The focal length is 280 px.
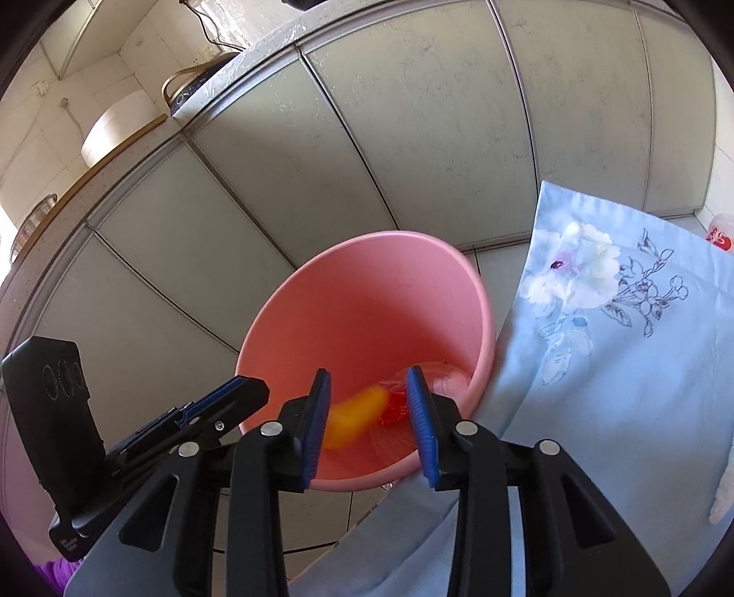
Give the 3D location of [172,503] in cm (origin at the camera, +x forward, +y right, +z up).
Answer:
(4.1, -4.6, -4.7)

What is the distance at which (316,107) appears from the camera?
49.9 centimetres

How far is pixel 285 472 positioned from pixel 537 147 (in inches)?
28.44

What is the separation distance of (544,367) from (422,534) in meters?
0.112

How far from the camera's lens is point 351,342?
354mm

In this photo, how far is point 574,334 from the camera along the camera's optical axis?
0.133 m

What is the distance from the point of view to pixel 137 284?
0.415m

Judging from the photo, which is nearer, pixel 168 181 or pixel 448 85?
pixel 448 85

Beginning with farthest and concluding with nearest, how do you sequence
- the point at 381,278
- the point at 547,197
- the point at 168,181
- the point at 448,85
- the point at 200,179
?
the point at 200,179 → the point at 168,181 → the point at 448,85 → the point at 381,278 → the point at 547,197

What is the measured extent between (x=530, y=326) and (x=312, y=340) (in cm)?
23.1

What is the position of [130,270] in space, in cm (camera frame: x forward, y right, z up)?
(40.4, -46.4, 6.3)

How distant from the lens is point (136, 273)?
414 millimetres

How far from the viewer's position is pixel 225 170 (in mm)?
629

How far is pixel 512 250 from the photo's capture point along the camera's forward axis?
0.735 m

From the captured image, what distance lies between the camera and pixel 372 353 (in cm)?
37.5

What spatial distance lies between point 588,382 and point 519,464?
0.096 meters

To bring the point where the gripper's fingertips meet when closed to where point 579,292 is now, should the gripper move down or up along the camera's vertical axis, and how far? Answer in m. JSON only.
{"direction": "up", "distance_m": 0.043}

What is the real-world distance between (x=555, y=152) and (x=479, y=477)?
2.369 ft

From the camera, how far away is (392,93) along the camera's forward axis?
0.463m

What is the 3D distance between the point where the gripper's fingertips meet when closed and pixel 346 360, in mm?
236

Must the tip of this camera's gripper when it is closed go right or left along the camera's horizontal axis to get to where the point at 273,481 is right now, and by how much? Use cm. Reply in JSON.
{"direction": "left", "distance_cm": 2.6}

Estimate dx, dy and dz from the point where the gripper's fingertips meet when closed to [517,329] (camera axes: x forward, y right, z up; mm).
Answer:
(28, 91, 20)

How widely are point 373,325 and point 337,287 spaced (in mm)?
74

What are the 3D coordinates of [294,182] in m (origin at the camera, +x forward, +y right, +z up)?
(0.659, -0.188, 0.307)

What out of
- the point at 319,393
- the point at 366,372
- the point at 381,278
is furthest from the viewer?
the point at 366,372

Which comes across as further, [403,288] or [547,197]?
[403,288]

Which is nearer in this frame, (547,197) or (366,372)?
(547,197)
